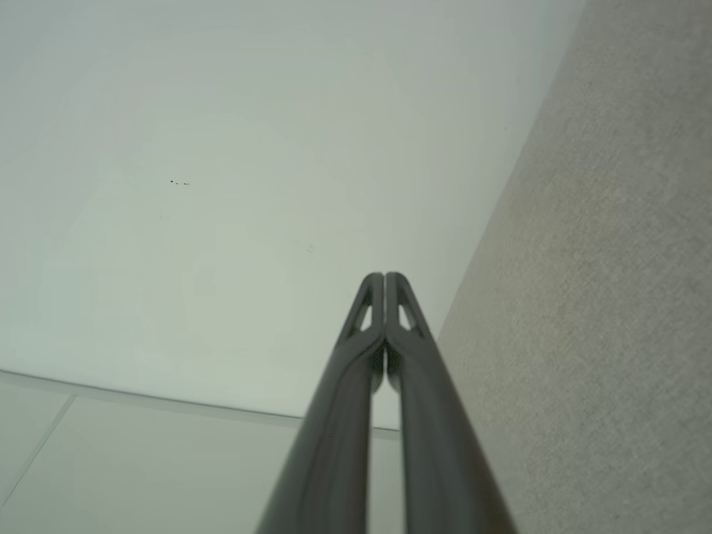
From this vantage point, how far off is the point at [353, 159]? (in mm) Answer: 614
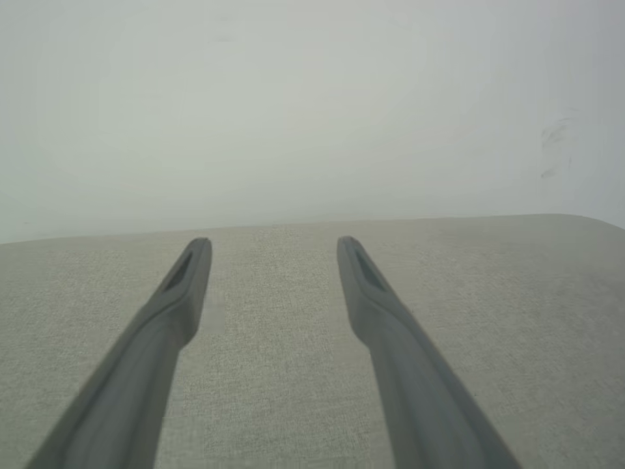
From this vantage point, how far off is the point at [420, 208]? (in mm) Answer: 744
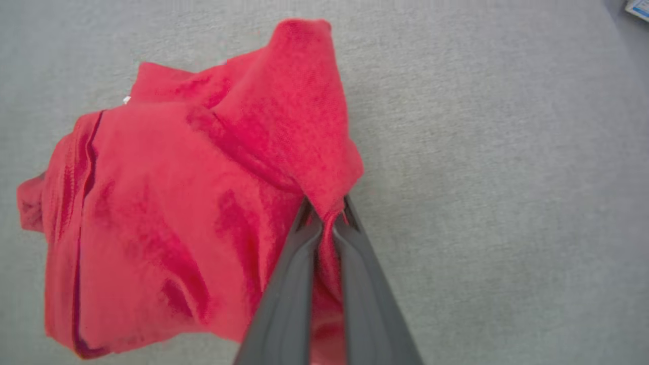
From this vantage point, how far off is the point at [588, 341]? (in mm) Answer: 138
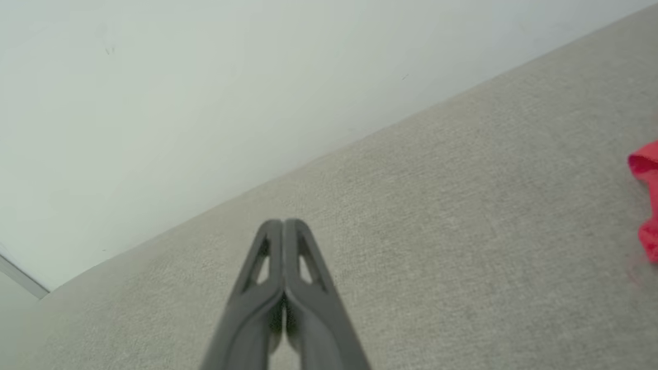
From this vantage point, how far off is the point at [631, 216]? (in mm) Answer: 240
